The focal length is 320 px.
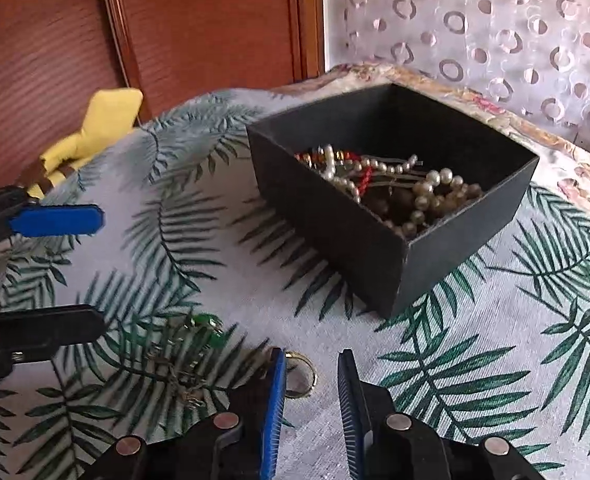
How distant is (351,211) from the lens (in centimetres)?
12.8

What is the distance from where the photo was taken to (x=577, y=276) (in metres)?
0.149

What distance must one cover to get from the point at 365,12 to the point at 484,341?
222.0 cm

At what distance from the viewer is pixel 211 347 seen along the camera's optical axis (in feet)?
0.484

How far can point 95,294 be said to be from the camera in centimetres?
18.0

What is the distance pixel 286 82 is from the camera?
3.995ft

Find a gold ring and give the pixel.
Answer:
(300,374)

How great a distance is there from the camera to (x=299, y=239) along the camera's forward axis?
0.631ft

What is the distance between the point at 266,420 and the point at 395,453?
3.5 centimetres

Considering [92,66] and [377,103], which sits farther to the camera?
[92,66]

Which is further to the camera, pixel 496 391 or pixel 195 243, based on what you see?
pixel 195 243

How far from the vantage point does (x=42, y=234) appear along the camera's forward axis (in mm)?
146

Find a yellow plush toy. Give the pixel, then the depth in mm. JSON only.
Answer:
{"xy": [103, 129], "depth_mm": 521}

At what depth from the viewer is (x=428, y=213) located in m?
0.153

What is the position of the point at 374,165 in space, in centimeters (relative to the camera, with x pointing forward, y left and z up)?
(18.9, -4.8, 4.6)

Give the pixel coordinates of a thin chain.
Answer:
(185, 387)

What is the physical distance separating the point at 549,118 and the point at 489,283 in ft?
6.319

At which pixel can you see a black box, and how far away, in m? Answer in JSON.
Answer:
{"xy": [340, 220], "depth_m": 0.140}

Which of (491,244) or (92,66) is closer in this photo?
(491,244)

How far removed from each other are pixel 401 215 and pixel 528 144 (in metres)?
1.031

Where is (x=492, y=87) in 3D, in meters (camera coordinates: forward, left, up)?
(1.477, -1.125, 0.941)

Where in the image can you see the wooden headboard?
(52, 33)
